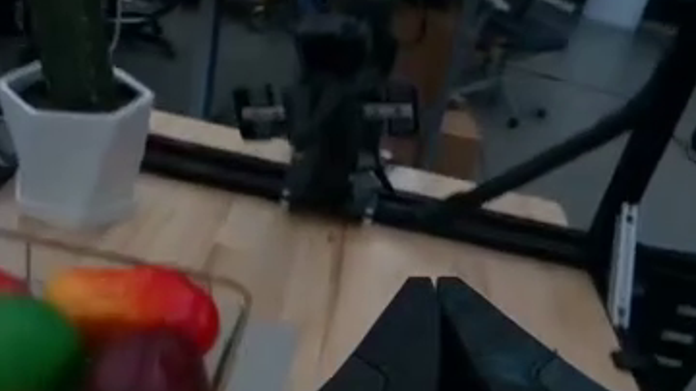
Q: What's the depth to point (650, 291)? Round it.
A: 0.84m
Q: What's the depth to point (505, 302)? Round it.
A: 0.73m
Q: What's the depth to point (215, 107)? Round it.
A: 3.09m
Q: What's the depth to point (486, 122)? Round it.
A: 3.80m
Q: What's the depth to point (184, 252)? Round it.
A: 0.69m
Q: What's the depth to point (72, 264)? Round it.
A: 0.64m
